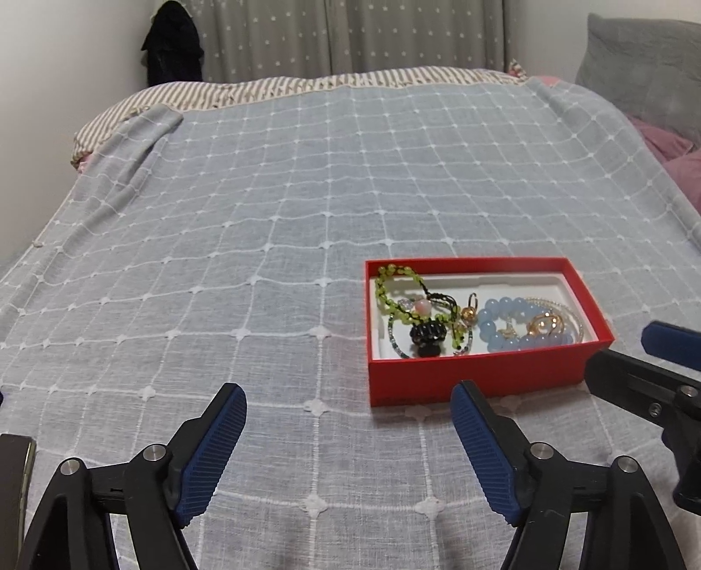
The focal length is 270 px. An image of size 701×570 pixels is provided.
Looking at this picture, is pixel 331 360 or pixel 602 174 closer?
pixel 331 360

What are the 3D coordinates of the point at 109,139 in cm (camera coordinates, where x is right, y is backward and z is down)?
(-68.0, -63.3, -43.4)

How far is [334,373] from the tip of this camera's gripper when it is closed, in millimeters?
112

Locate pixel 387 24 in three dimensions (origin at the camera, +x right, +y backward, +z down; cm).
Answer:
(24.0, -156.9, -179.1)

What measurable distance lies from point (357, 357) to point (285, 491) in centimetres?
11.8

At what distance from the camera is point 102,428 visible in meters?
0.20

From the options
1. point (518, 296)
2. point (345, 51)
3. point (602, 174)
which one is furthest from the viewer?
point (345, 51)

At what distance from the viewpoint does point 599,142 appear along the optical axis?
48.3 cm

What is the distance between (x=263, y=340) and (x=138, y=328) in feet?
0.50

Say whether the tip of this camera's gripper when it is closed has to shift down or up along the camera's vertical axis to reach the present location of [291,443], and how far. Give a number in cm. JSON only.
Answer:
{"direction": "down", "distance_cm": 6.5}

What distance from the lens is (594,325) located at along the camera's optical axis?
7.61 inches

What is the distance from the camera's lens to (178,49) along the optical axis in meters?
1.61

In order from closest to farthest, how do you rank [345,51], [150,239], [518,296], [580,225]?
[518,296]
[580,225]
[150,239]
[345,51]

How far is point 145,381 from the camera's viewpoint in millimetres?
234

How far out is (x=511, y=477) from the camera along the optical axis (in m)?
0.06

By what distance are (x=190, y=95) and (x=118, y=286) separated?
757mm

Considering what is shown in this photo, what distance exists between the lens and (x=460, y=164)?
56.4cm

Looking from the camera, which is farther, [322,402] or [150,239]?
[150,239]

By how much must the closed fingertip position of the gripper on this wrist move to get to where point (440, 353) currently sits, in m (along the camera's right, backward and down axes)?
(0.060, -0.076, 0.005)

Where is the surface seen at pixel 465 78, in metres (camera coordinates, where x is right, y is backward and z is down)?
(0.328, -0.723, -0.615)

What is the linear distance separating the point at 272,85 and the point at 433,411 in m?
0.94

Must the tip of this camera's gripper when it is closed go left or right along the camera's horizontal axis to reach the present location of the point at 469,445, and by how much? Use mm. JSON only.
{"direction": "right", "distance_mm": 39}

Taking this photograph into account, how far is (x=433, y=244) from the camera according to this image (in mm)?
360

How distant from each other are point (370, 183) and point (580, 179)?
1.414 ft

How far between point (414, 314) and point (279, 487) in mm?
150

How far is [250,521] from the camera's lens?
0.15 m

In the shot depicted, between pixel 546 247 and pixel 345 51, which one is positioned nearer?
pixel 546 247
